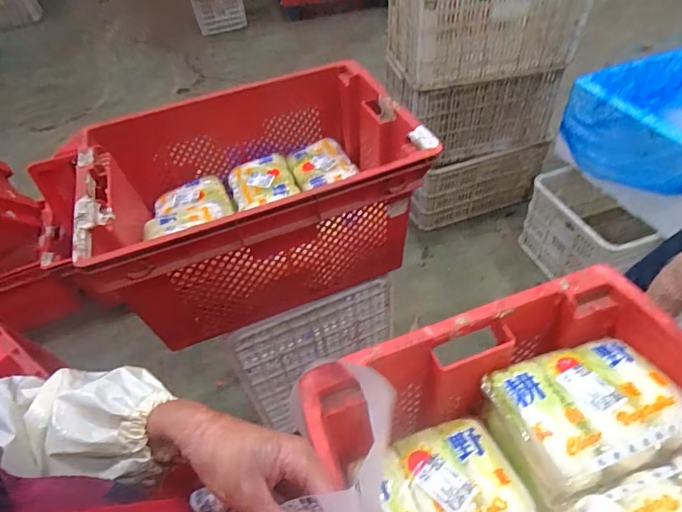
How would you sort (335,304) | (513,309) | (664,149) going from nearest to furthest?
(513,309)
(335,304)
(664,149)

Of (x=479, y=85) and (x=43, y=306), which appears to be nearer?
(x=479, y=85)

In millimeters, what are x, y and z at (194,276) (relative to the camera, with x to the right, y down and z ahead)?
(-255, 35, 742)

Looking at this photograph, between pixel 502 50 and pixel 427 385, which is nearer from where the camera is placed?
pixel 427 385

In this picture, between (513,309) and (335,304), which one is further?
(335,304)

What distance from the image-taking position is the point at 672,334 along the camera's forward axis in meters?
0.471

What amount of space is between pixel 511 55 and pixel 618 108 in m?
0.373

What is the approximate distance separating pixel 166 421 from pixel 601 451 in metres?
0.409

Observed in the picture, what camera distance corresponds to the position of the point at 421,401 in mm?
559

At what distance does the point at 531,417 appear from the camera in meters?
0.461

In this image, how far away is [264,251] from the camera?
75.6 centimetres

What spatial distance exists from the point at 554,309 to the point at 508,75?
116.3cm

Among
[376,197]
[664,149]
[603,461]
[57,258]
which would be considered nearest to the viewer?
[603,461]

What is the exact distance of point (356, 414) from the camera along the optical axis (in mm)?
469

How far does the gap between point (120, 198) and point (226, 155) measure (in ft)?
0.870

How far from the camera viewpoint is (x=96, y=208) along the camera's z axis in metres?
0.738

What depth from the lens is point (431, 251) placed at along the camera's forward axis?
1795mm

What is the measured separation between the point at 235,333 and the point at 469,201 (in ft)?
4.159

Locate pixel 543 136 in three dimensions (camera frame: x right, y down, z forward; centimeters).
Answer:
(79.5, -46.8, 167.2)

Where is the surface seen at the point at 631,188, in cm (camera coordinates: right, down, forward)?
(92.9, -21.5, 136.0)

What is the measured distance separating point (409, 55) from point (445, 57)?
137 mm

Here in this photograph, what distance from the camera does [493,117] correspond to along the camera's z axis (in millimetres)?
1614

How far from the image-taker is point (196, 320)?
32.81 inches
